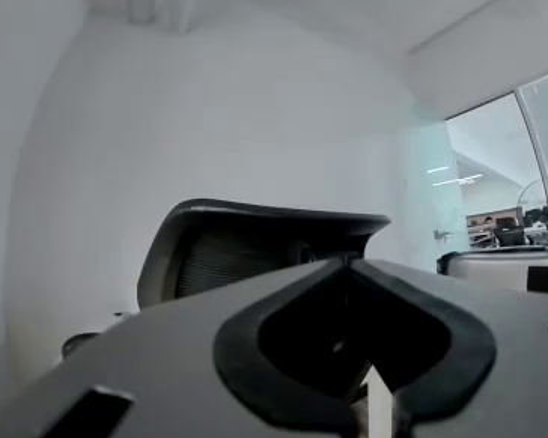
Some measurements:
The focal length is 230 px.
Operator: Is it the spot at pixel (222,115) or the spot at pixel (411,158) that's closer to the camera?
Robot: The spot at pixel (222,115).
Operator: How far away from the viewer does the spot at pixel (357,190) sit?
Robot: Around 1.38 m.
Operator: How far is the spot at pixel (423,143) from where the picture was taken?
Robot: Around 1.66 m.
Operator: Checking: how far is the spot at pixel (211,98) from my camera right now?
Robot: Around 1.07 m.
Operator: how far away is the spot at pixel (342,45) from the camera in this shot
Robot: Around 1.42 m.
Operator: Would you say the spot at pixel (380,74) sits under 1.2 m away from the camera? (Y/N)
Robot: N.
